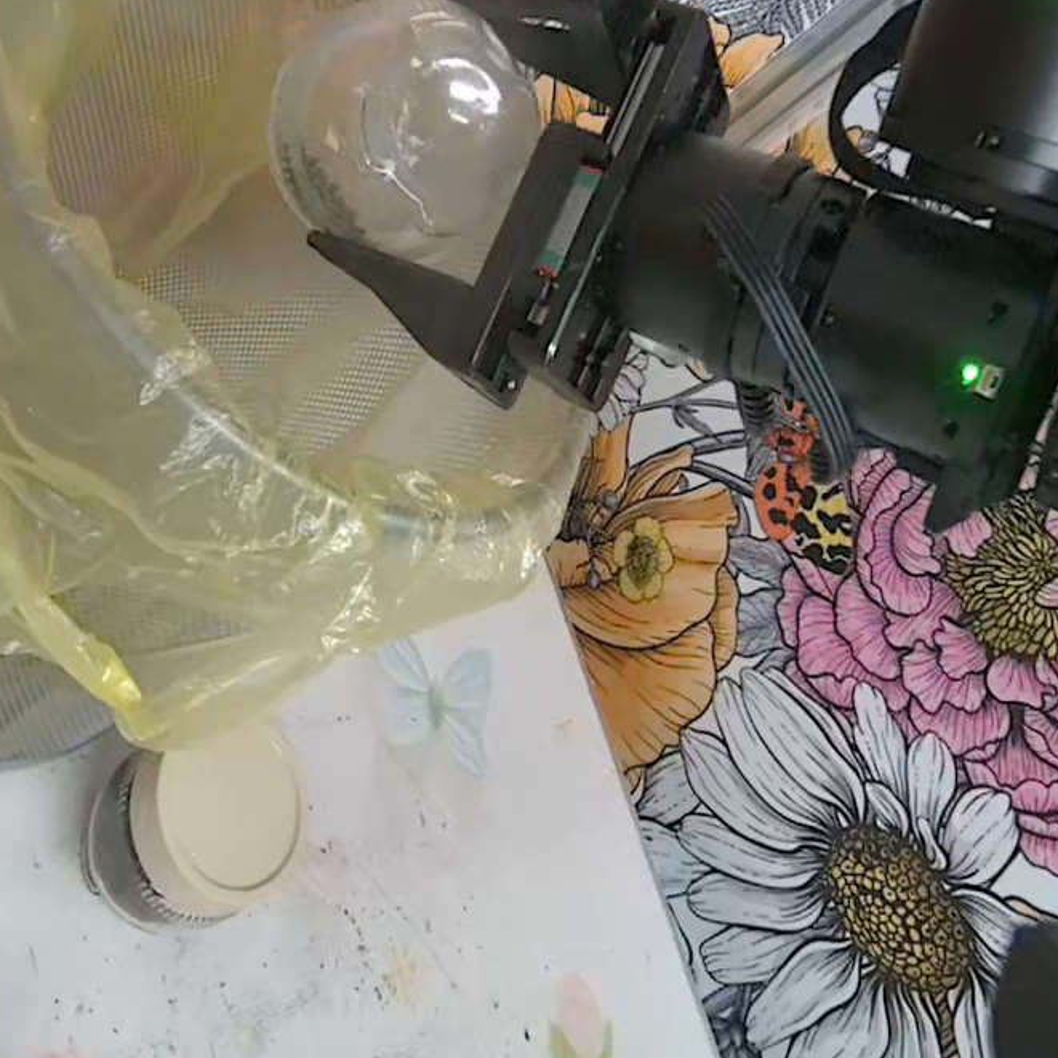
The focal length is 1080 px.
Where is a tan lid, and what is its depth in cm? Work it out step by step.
Pixel: (210, 794)
Edges: (134, 849), (301, 803)
Size in pixels = sqrt((301 - 134)**2 + (849 - 803)**2) = 173 px
Real size ~ 7.4 cm
Distance = focal length * real size / size in pixels = 1080 * 7.4 / 173 = 46.2 cm
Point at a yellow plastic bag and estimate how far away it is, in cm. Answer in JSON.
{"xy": [221, 493], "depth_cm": 26.5}
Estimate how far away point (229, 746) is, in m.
0.467
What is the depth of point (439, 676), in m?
0.698
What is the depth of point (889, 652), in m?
0.745
